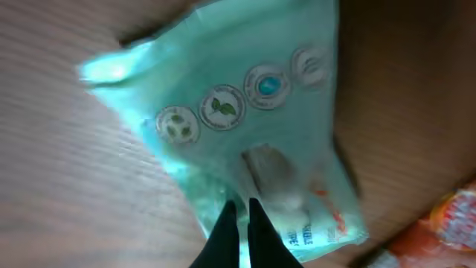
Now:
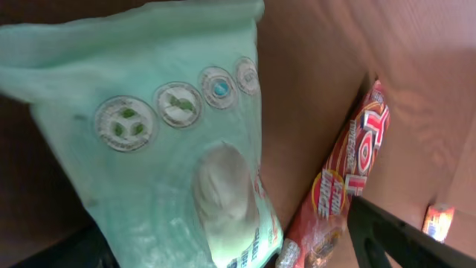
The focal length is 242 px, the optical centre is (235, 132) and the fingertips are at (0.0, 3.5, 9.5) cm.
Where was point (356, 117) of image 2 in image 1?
out of view
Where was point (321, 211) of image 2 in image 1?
[450, 236]
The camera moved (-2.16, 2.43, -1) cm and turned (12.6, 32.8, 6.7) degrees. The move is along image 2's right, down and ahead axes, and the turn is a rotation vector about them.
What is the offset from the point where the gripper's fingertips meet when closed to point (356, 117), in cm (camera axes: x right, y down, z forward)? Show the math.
Same point in image 1: out of view, so can't triangulate
Estimated depth ≈ 17.7 cm
Right of the camera = (x - centre x) · depth / focal length = (356 - 235) · 17.7 / 242 = 8.8 cm
Down from the camera = (y - centre y) · depth / focal length = (117 - 132) · 17.7 / 242 = -1.1 cm
Offset = (right, down, depth) - fingertips = (8.8, -1.1, 17.7) - (0.0, 3.5, 9.5) = (8.8, -4.6, 8.2) cm
Between the fingers? no
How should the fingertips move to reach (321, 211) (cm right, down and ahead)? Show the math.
Same point in image 1: (450, 236)
Lens distortion: small
Without the rotation = (450, 236) rotated by (-12.6, -32.8, -6.7) degrees = (292, 252)
Shift in y = 252 - 211 = 41 px
Pixels from centre = 252 - 132 = 120 px
Depth = (focal length · move down - pixels from centre · move ahead) / shift = (242 · 2.43 - 120 · (-1)) / 41 = (588.06 - (-120)) / 41 = 708.06 / 41 = 17.3 cm
Right of the camera = (x - centre x) · depth / focal length = (321 - 235) · 17.3 / 242 = 6.1 cm
Down from the camera = (y - centre y) · depth / focal length = (211 - 132) · 17.3 / 242 = 5.6 cm
Offset = (right, down, depth) - fingertips = (6.1, 5.6, 17.3) - (0.0, 3.5, 9.5) = (6.1, 2.1, 7.8) cm
Between the fingers? no
